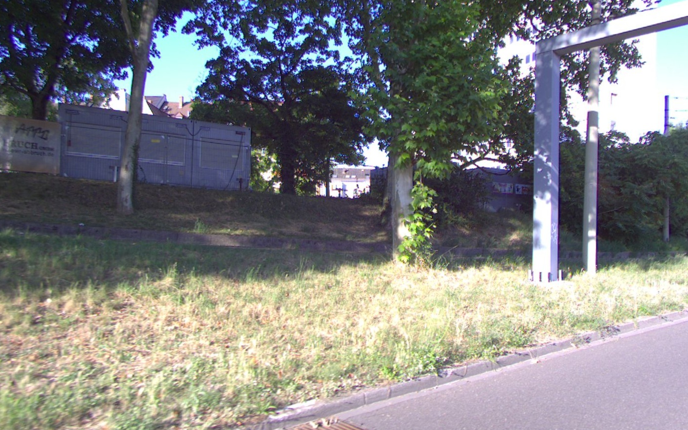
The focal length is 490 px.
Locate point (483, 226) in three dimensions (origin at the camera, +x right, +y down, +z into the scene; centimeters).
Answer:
(683, 56, 2429)

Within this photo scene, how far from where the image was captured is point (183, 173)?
19.8m

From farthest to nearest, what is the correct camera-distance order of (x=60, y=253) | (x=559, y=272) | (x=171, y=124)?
(x=171, y=124), (x=559, y=272), (x=60, y=253)

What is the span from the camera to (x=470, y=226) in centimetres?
2405

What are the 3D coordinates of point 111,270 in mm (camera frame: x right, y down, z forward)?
(-3876, 884, 7989)

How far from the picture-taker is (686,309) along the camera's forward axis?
9.54m

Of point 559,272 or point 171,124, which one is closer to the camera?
point 559,272

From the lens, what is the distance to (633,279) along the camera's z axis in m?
11.9

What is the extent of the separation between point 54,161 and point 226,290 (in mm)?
12746

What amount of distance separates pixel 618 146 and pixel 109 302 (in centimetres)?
3051

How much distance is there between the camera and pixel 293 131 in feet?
78.2

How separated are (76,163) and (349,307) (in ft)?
48.5

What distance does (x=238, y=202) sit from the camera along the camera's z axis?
60.8 feet

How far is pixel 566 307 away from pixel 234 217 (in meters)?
12.0

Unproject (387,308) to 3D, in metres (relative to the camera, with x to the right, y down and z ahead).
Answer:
(0.69, 1.43, 7.75)

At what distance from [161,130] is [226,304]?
46.8 ft

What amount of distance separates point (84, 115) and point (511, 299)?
16696 millimetres

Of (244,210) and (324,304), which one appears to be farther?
(244,210)

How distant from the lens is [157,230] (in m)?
14.0

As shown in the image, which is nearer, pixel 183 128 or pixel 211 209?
pixel 211 209

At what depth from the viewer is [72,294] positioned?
664 centimetres

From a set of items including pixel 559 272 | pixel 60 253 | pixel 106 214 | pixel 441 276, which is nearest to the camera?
pixel 60 253

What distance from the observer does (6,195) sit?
14.1 m
